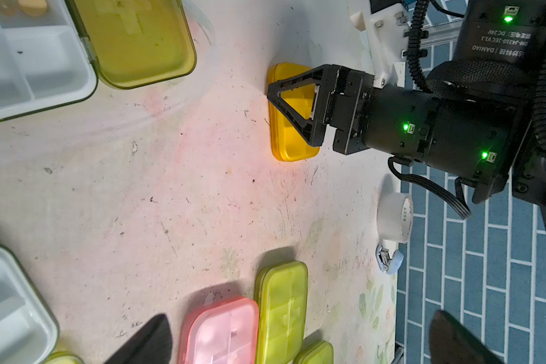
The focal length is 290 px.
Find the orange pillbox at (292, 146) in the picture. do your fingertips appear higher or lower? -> lower
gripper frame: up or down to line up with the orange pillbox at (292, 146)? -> down
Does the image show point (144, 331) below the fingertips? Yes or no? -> yes
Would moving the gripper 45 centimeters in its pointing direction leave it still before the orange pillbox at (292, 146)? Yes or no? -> no
